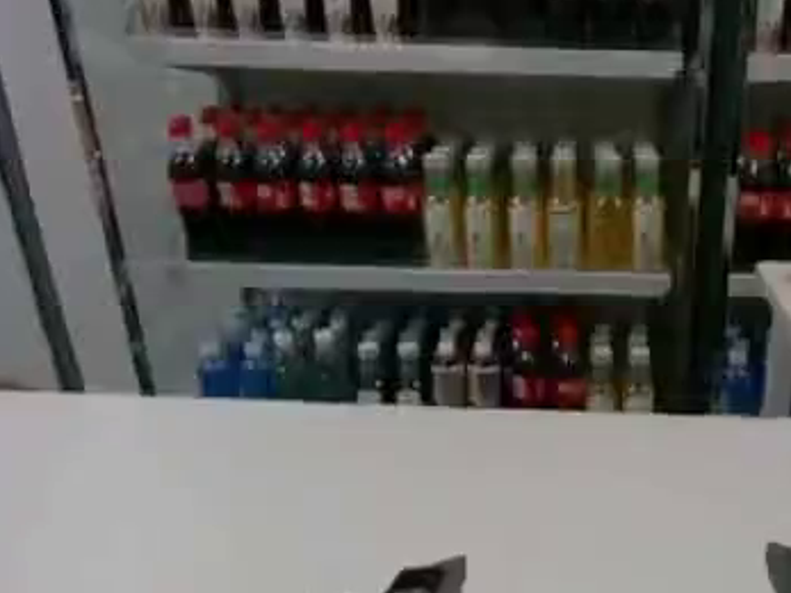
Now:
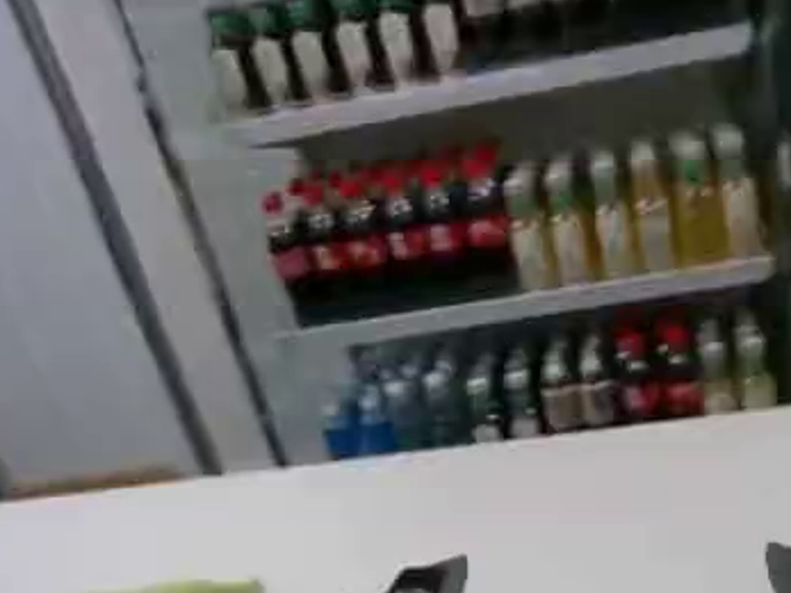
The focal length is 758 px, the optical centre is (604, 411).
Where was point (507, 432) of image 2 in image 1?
[392, 400]
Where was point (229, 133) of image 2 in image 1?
[143, 46]
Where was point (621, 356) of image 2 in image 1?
[514, 345]
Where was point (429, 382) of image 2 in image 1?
[319, 338]
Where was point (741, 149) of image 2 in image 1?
[656, 169]
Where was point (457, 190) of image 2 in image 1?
[376, 153]
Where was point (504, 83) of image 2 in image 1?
[440, 58]
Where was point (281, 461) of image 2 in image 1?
[149, 392]
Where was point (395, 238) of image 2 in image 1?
[305, 188]
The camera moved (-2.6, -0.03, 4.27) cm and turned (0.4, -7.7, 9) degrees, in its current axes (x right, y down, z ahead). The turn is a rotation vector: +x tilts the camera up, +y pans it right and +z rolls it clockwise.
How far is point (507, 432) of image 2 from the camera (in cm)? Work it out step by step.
Match in image 1: (392, 400)
Lens distortion: small
Corrected for the turn = (392, 400) rotated by (-0.4, 7.7, -9) degrees = (499, 430)
Parallax in x = 499 - 507 = -8 px, too small to triangulate
Depth by eye ≈ 142.3 cm
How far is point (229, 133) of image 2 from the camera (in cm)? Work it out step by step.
Match in image 1: (143, 46)
Lens distortion: small
Corrected for the turn = (143, 46) rotated by (-0.4, 7.7, -9) degrees = (228, 142)
Parallax in y = 142 - 133 = 9 px, too small to triangulate
Depth by eye ≈ 124.5 cm
